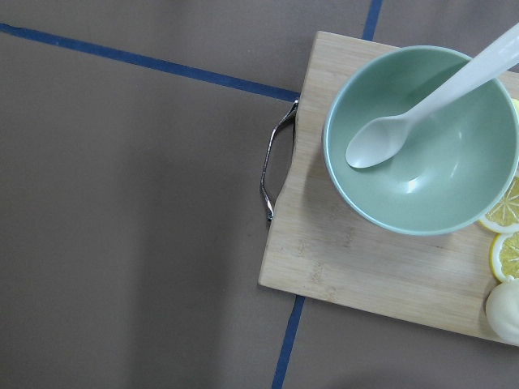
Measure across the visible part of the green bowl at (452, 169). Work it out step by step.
Physical size ≈ 13.7 cm
Opposite edges: (348, 81), (496, 202)
Size in pixels = √((496 - 348)² + (202 - 81)²) = 191 px
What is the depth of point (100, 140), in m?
0.361
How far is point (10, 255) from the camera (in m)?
0.369
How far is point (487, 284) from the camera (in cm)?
34.3
